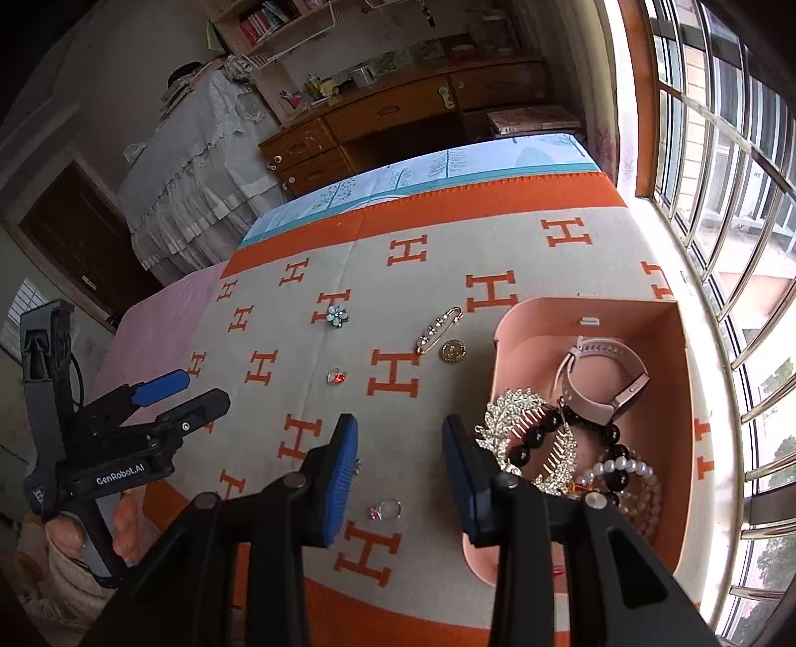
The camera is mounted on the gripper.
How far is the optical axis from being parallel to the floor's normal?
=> 42 deg
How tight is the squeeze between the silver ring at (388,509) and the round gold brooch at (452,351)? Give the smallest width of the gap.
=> 11 cm
